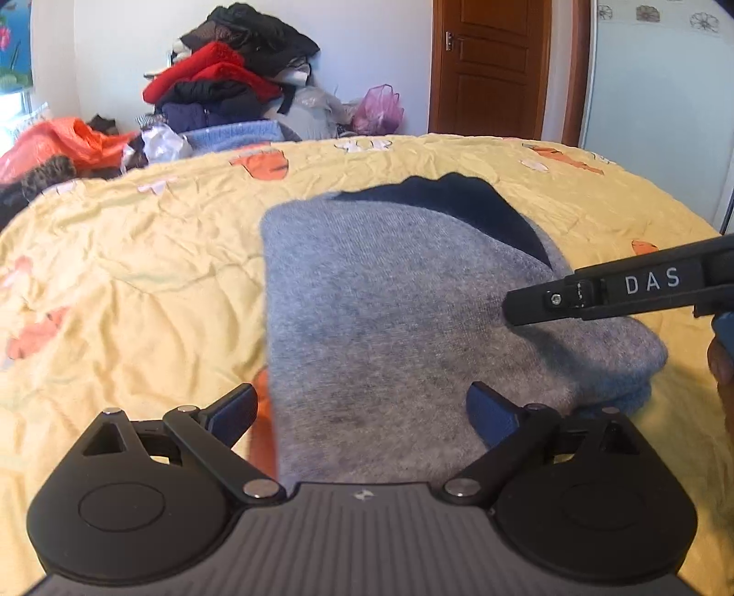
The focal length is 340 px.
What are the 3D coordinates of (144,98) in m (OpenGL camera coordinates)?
(-1.192, 1.125, -1.334)

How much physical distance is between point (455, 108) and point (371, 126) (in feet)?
2.325

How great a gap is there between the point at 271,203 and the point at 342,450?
30.8cm

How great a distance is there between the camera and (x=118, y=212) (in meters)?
0.353

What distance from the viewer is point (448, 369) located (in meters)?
0.152

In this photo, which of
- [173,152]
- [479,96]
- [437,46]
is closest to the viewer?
[173,152]

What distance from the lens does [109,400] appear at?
0.504 feet

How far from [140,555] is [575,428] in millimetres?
104

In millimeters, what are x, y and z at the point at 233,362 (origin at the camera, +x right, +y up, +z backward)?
(-73, -33, -183)

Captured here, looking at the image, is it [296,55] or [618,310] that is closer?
[618,310]

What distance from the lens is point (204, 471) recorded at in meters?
0.066

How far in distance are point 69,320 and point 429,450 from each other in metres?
0.272

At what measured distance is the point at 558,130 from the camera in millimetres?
2010

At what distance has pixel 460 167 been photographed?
46.7 cm

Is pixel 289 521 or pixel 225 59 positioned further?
pixel 225 59

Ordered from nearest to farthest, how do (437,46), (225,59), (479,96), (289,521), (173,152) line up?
(289,521) < (173,152) < (225,59) < (437,46) < (479,96)

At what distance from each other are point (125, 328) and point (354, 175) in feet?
1.102

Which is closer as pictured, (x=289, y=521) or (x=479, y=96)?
(x=289, y=521)

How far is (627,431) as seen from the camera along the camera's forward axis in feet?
0.227

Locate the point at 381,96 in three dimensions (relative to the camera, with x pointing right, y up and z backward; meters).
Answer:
(0.112, 1.212, -1.741)

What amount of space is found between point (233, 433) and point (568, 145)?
1.590 meters

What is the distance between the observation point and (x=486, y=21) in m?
1.627

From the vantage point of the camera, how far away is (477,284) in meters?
0.182
